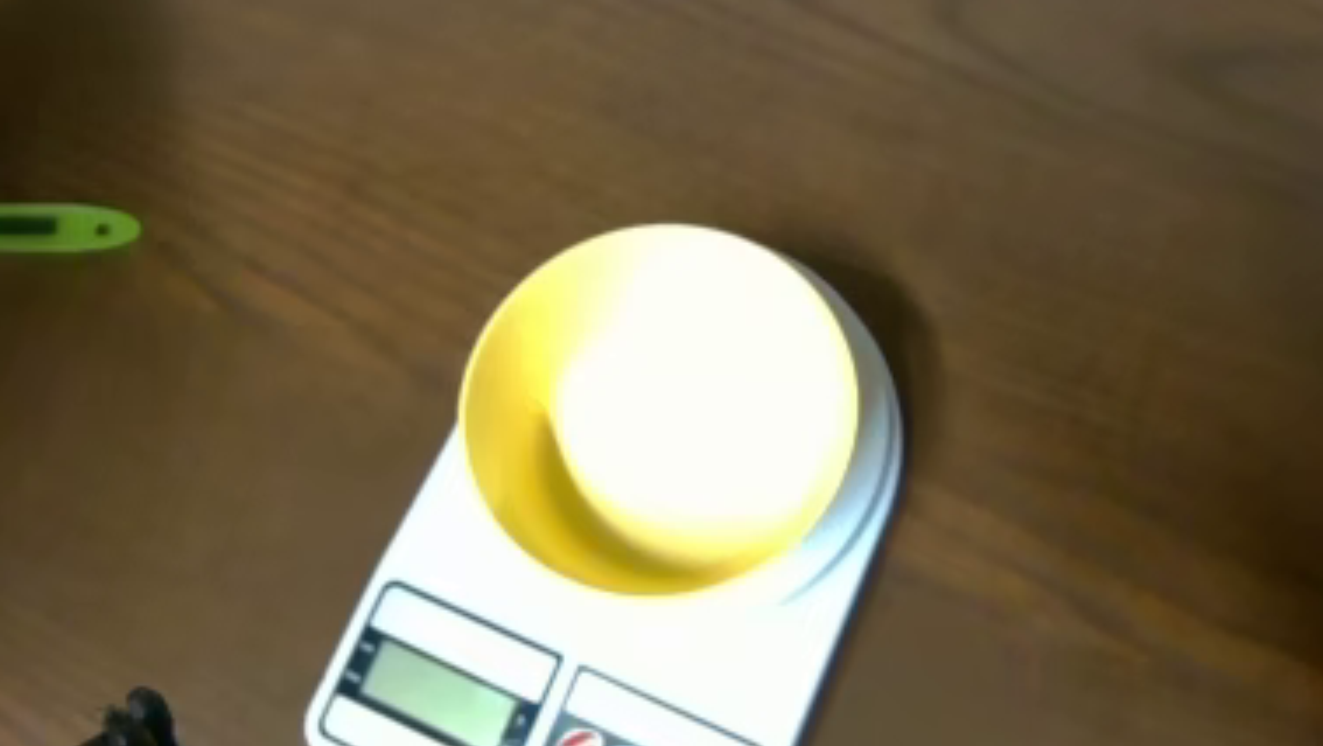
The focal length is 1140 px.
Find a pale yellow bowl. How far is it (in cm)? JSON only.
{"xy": [656, 401], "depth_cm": 37.9}
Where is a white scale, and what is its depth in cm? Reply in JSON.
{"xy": [579, 716], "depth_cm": 36.4}
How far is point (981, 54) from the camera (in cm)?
47.8
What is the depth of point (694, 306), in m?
0.38
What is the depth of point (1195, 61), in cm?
47.1
